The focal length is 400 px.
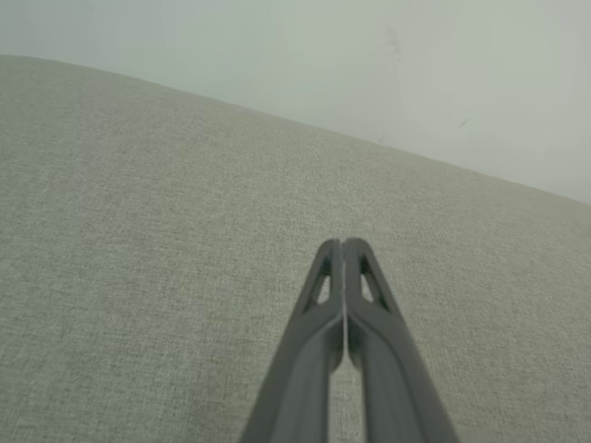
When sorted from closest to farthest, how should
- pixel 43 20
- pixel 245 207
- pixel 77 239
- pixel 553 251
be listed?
pixel 77 239 < pixel 245 207 < pixel 553 251 < pixel 43 20

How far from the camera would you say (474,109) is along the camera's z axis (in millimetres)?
608

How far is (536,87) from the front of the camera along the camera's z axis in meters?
0.580

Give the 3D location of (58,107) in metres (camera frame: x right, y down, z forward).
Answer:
(-0.185, -0.089, 0.320)

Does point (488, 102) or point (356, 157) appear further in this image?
point (488, 102)

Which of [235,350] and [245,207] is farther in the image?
[245,207]

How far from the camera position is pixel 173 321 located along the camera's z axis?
19.1 centimetres

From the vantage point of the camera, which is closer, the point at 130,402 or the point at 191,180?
the point at 130,402

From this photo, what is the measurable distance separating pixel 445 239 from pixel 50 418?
243 millimetres

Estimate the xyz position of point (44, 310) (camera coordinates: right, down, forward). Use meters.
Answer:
(-0.107, 0.038, 0.182)

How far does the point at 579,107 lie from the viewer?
598mm

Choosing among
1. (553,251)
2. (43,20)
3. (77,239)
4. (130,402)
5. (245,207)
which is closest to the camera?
(130,402)

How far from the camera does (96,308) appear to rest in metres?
0.189

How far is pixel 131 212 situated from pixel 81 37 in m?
0.466

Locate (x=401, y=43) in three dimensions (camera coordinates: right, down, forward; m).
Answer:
(0.151, -0.257, 0.548)

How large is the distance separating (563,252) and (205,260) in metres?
0.288

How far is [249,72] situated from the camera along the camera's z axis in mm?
584

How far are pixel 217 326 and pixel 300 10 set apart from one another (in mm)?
474

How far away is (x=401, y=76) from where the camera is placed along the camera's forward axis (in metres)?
0.578

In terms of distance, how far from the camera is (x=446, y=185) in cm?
35.9

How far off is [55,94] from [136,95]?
0.206 ft

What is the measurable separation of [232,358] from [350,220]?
128mm

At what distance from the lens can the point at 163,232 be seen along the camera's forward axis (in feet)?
0.759
